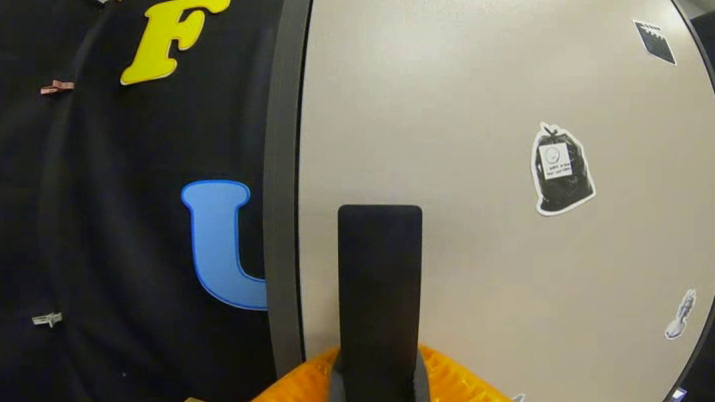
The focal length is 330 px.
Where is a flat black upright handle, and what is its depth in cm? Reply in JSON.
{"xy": [379, 278], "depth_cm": 11.7}
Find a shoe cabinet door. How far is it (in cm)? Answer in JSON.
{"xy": [494, 136], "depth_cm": 15.2}
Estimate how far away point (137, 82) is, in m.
0.583
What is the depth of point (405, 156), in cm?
15.1
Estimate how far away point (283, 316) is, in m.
0.150
